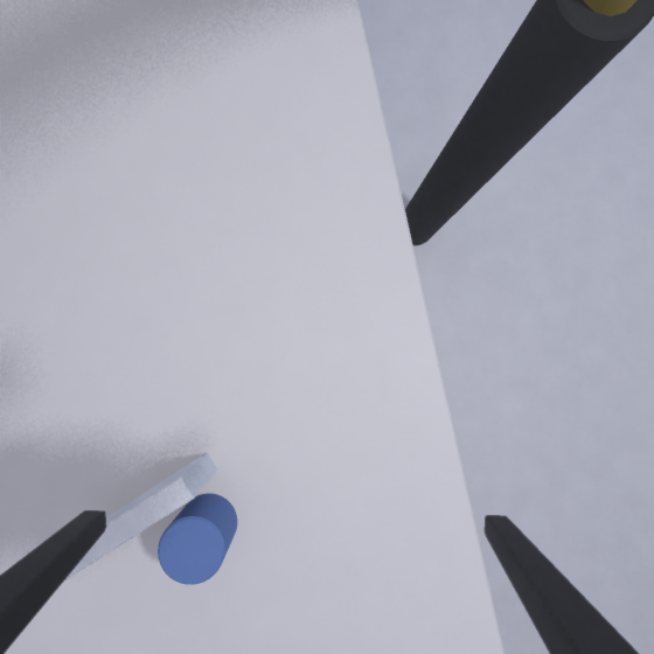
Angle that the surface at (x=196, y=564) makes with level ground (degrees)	0
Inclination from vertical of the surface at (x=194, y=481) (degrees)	0
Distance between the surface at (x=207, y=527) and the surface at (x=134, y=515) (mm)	48
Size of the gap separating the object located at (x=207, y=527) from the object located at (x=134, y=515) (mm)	9
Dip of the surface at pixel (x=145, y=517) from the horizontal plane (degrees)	0
